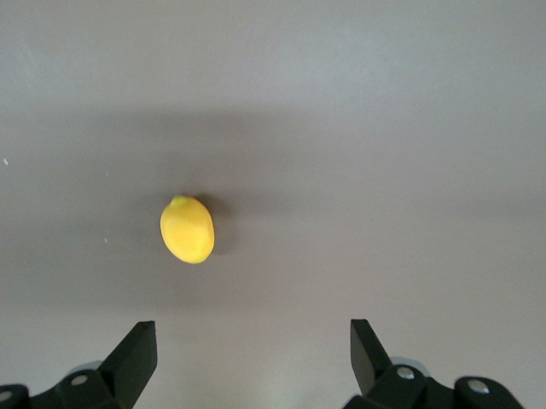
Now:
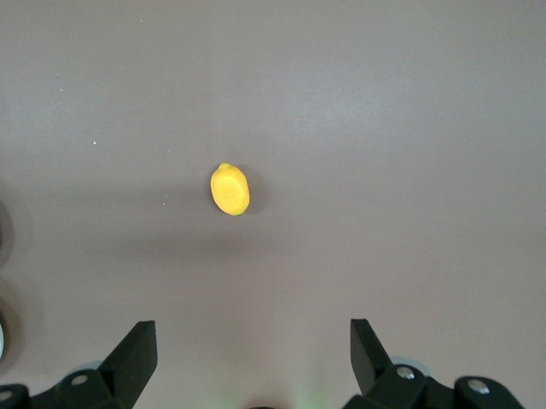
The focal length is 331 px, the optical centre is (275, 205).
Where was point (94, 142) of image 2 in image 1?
[5, 161]
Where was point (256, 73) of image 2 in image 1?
[219, 70]
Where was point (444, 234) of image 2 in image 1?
[460, 282]
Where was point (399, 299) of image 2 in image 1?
[398, 351]
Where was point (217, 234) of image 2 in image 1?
[176, 276]
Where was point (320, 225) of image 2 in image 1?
[305, 268]
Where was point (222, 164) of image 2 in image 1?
[175, 199]
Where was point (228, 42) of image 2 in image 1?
[178, 23]
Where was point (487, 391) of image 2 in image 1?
on the gripper
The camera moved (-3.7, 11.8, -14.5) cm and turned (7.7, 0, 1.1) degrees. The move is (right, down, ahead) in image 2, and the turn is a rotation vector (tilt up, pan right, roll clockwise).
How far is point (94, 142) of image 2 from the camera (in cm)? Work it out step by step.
Match in image 1: (5, 161)
Lens distortion: small
Without the rotation = (5, 161) rotated by (-7.7, 0, -1.1) degrees = (7, 211)
Shift in x = 7 − 94 = -87 px
Pixels from centre = 7 − 275 = -268 px
Depth = (focal length × move right − pixels from centre × move ahead) ÷ shift = (331 × (-3.7) − (-268) × (-14.5)) ÷ (-87) = (-1224.7 − 3886) ÷ (-87) = -5110.7 ÷ (-87) = 58.7 cm
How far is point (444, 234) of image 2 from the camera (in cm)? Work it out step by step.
Match in image 1: (460, 282)
Lens distortion: small
Without the rotation = (460, 282) rotated by (-7.7, 0, -1.1) degrees = (470, 327)
Shift in y = 327 − 234 = 93 px
Pixels from centre = 327 − 205 = 122 px
Depth = (focal length × move down − pixels from centre × move ahead) ÷ shift = (331 × 11.8 − 122 × (-14.5)) ÷ 93 = (3905.8 − (-1769)) ÷ 93 = 5674.8 ÷ 93 = 61.0 cm
